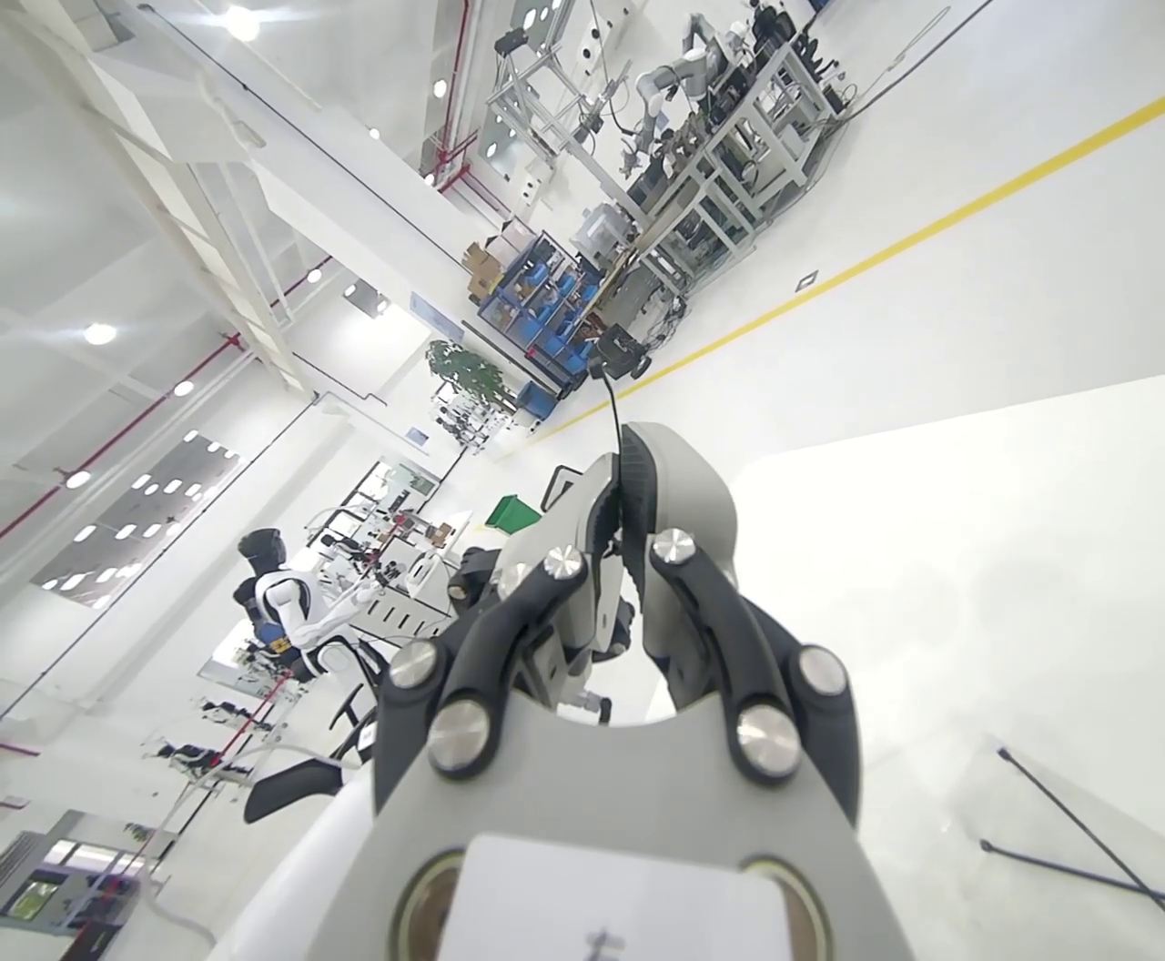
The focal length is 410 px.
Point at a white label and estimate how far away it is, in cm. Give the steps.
Pixel: (618, 899)
Edge pixels: (453, 899), (785, 899)
Span in the image = 785 - 453 = 332 px
Physical span ≈ 3.6 cm
Depth = focal length * physical span / span in the image = 410 * 3.6 / 332 = 4.4 cm
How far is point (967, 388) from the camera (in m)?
1.188
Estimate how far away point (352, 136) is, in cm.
415.7
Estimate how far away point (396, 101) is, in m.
5.272
